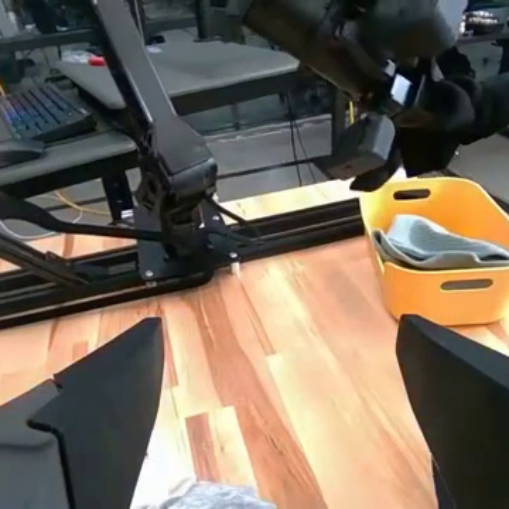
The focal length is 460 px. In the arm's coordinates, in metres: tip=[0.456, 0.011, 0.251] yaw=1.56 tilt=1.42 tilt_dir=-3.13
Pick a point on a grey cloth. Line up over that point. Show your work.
Grey cloth: pixel (416, 245)
Going straight down, the gripper lands: below the picture
Gap right in the picture: about 0.151 m
Gap up in the picture: about 0.363 m
Picture right, in the arm's axes = (cos(yaw), sin(yaw)) = (cos(1.56), sin(1.56)) = (0.011, 1.000)
Picture up, in the arm's axes = (-sin(yaw), cos(yaw)) = (-1.000, 0.011)
Move = gap right * picture right + gap up * picture up = 0.151 * (0.011, 1.000) + 0.363 * (-1.000, 0.011) = (-0.361, 0.155) m
Goal = tip + move = (0.456, 0.011) + (-0.361, 0.155) = (0.095, 0.166) m
Distance to move = sqrt((-0.361)^2 + 0.155^2) = 0.393 m
Lined up to begin with (within 0.02 m)? 0.393 >= 0.02, so no
